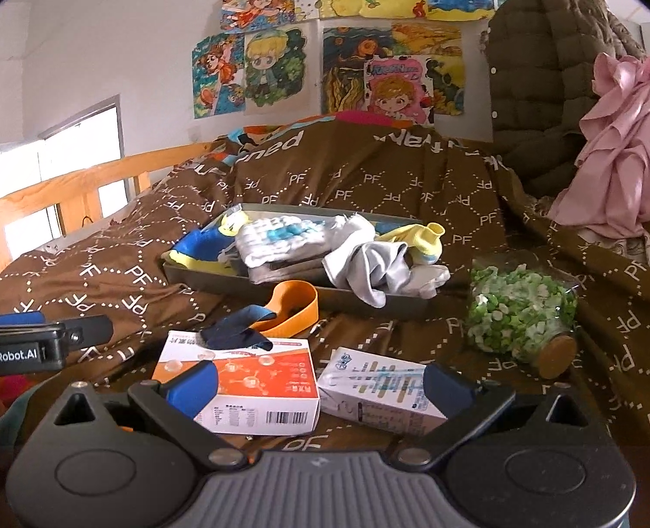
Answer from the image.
closer one (the orange-and-white box at x=248, y=383, the dark blue cloth at x=237, y=329): the orange-and-white box
closer one (the yellow sock at x=425, y=241, the white-blue carton at x=378, y=390): the white-blue carton
pixel x=563, y=340 depth (from camera): 21.5 cm
